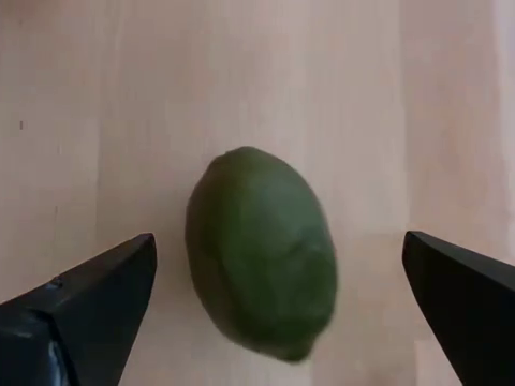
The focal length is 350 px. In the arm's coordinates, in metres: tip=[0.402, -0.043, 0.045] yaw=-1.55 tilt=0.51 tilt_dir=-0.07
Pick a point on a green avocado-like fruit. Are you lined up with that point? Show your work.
Green avocado-like fruit: pixel (258, 236)
Going straight down, the gripper lands at: (273, 252)
Offset right in the image ≈ -0.005 m
Offset up in the image ≈ 0.005 m
Image right, in the arm's axes = (cos(yaw), sin(yaw)) = (cos(-1.55), sin(-1.55)) = (0.021, -1.000)
Image up, in the arm's axes = (-sin(yaw), cos(yaw)) = (1.000, 0.021)
Move = offset right · image right + offset up · image up = -0.005 · (0.021, -1.000) + 0.005 · (1.000, 0.021) = (0.005, 0.005) m
New position = tip + move = (0.402, -0.043) + (0.005, 0.005) = (0.407, -0.038) m
Length of the move = √(0.005² + 0.005²) = 0.007 m
Lined up (within 0.02 m)? 0.007 < 0.02, so yes
